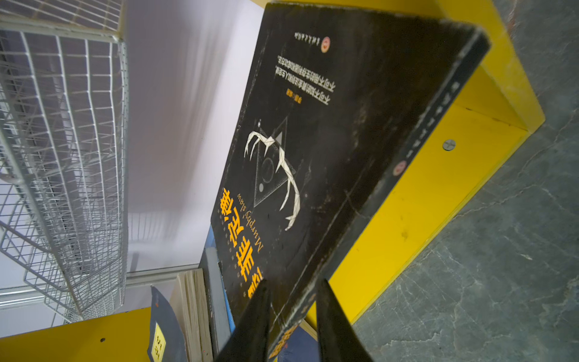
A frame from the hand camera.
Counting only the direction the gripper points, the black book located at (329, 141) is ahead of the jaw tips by 3.0 centimeters.
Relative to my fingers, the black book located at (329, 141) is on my right.
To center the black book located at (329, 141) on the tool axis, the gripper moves 1.9 centimeters to the right and 5.8 centimeters up.
